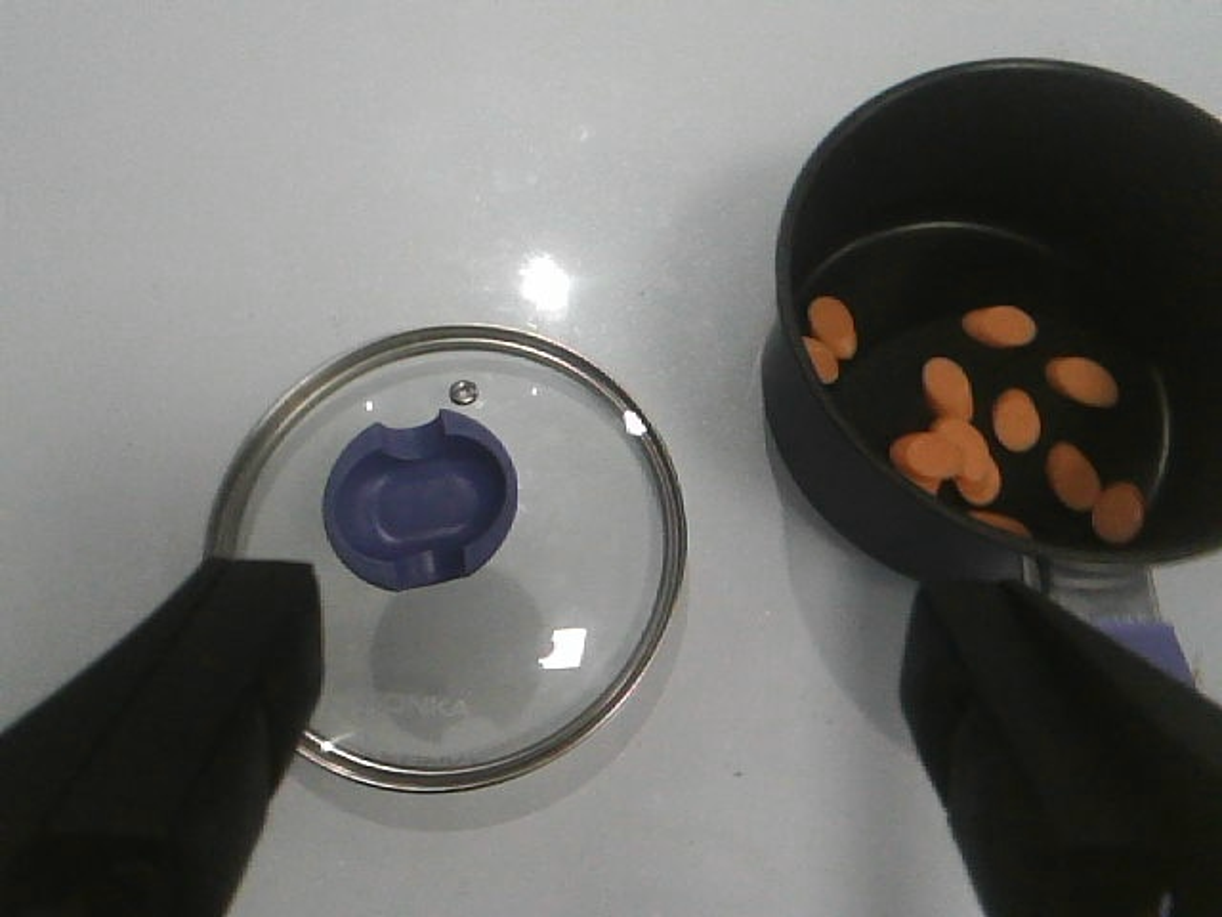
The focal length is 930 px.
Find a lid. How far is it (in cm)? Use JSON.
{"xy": [472, 488], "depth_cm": 30.2}
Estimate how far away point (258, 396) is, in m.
0.37
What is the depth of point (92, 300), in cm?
38.3
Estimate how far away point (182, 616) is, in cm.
9.4
